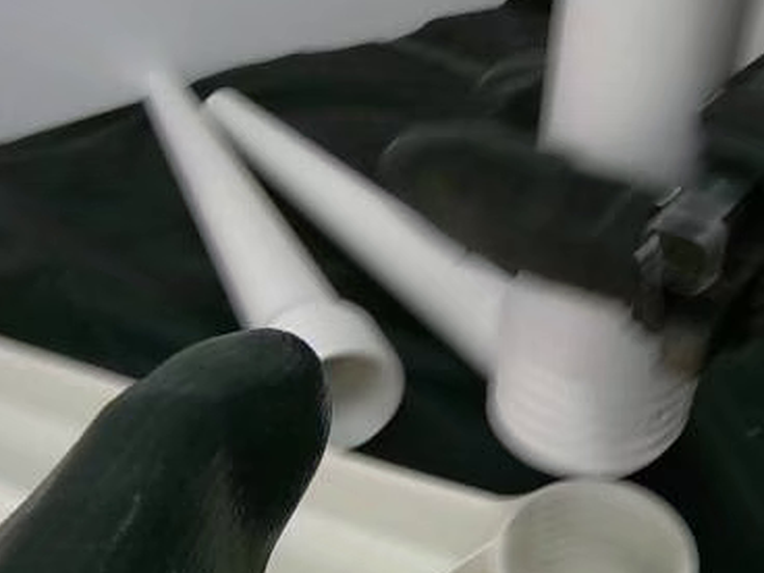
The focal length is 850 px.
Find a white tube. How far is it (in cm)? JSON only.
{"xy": [275, 283], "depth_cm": 35.8}
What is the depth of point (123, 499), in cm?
6.3
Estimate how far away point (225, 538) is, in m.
0.073
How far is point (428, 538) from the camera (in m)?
0.276
